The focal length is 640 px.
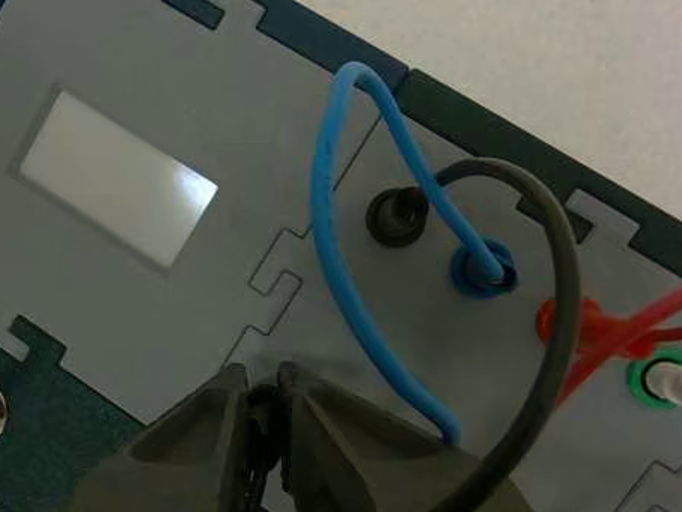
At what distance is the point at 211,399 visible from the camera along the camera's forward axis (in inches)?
4.39

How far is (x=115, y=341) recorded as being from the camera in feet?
0.514

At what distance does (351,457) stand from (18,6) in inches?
5.56

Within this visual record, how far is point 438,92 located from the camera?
6.10 inches

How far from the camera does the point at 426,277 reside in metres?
0.156

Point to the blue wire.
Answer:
(324, 226)

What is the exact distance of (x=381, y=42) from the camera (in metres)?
0.240

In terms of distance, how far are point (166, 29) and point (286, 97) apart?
35 mm

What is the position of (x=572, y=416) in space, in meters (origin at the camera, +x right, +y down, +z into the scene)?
(0.052, 0.037, 0.156)

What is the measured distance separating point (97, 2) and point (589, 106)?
0.168m

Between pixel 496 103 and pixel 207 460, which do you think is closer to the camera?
pixel 207 460

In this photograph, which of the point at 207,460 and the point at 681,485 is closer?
the point at 207,460

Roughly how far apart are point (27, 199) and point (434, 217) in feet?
0.336

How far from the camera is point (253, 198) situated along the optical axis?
0.511 ft

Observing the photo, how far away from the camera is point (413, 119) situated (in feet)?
0.510

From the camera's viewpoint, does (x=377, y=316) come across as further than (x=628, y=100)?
No

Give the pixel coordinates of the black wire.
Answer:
(556, 342)

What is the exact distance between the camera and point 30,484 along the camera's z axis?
158mm

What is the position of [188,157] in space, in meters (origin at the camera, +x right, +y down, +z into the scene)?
(-0.038, -0.025, 0.156)
